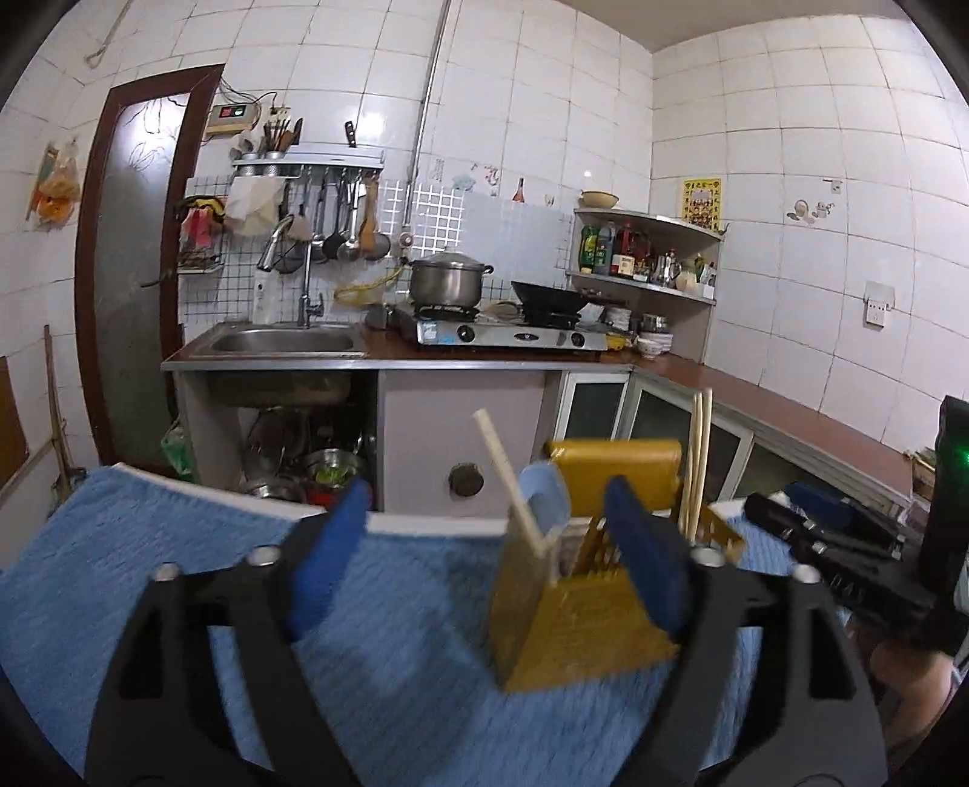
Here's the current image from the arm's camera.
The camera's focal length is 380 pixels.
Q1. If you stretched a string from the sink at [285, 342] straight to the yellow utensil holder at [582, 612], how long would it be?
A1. ~1108mm

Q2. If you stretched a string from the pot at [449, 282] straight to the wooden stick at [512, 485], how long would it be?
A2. ~1021mm

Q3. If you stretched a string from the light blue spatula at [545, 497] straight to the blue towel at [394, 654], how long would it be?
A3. ~163mm

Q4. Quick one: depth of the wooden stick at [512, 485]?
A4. ~192mm

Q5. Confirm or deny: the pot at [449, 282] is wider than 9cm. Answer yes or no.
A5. Yes

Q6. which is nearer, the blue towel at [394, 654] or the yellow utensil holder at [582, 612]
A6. The yellow utensil holder

